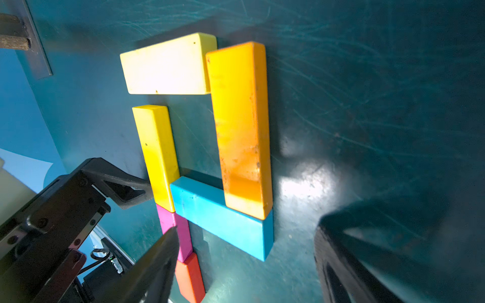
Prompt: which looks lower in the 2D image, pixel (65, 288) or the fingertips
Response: pixel (65, 288)

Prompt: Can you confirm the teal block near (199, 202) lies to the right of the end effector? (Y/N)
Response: N

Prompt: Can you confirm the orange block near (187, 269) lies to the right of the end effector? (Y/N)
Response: N

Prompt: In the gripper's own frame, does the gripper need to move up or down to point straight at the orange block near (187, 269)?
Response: down

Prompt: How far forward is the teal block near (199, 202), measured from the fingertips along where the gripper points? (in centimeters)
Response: 3.4

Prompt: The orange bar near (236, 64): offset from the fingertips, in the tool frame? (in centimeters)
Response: 0.3 left / 8.4 up / 2.6 forward

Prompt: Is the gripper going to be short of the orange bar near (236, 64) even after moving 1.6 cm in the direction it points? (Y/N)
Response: Y

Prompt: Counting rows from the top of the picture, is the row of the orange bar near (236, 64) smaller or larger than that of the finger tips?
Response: smaller

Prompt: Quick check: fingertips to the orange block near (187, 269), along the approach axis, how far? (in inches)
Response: 1.7

